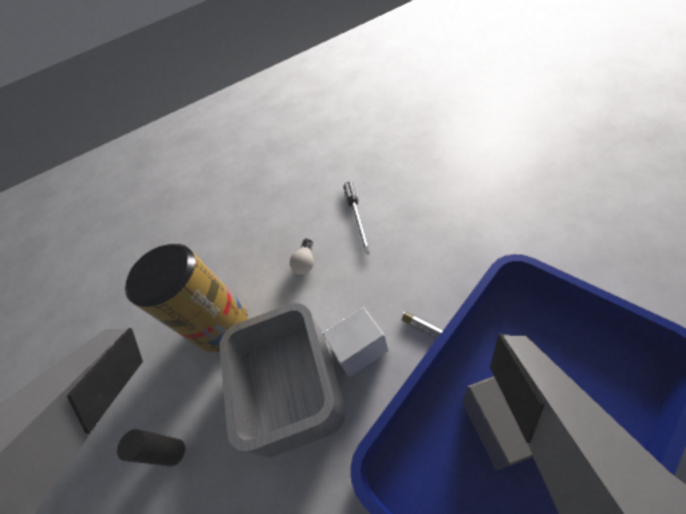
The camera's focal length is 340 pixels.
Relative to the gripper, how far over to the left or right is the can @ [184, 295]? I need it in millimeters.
left 133 millimeters
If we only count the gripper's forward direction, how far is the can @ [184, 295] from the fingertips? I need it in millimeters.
~170 millimeters
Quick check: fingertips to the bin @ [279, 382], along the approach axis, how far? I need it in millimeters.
~176 millimeters
